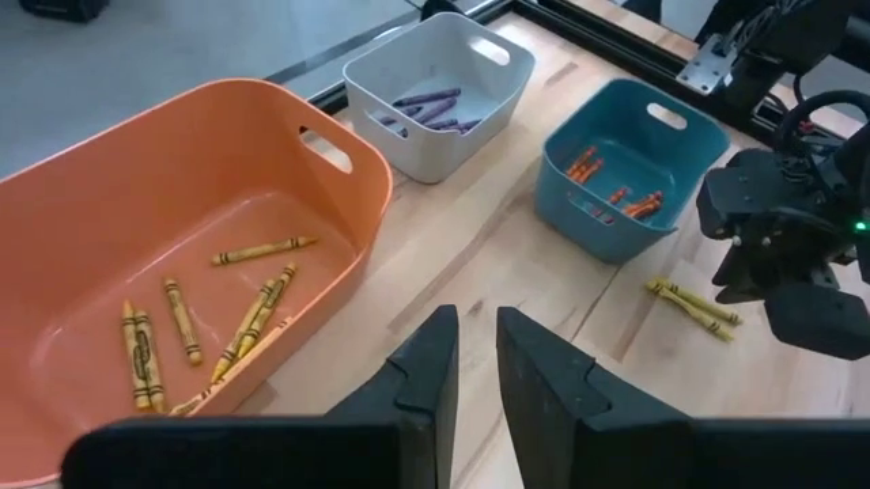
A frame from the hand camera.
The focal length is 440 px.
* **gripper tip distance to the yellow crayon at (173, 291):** 34.1cm
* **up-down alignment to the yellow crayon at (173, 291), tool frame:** 10.1cm down
